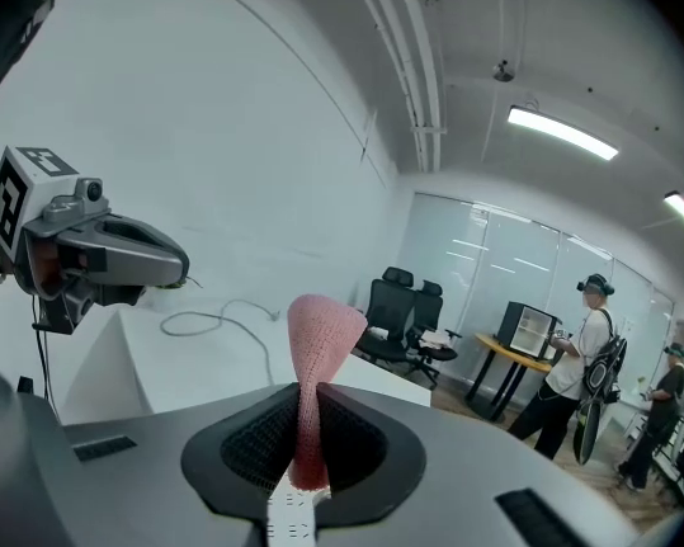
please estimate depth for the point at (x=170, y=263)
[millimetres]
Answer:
about 113 millimetres
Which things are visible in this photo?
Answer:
A gripper holding a pink fabric item, another gripper device with printed markers, a white table, a cable, black office chairs, a small table with a black and white cabinet-like box, ceiling lights and two people wearing headgear are visible.
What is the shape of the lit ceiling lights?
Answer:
Long and rectangular
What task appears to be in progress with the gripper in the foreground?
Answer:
Holding up a pink fabric item
